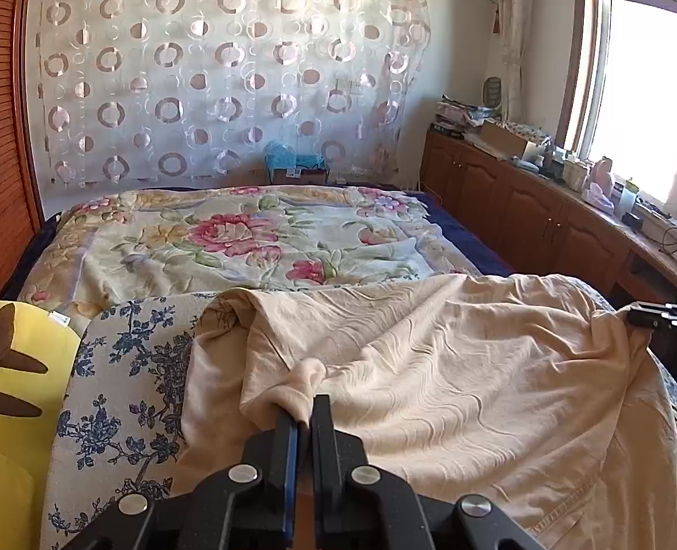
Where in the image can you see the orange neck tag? not in the image
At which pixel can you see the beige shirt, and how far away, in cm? <458, 392>, 19.9 centimetres
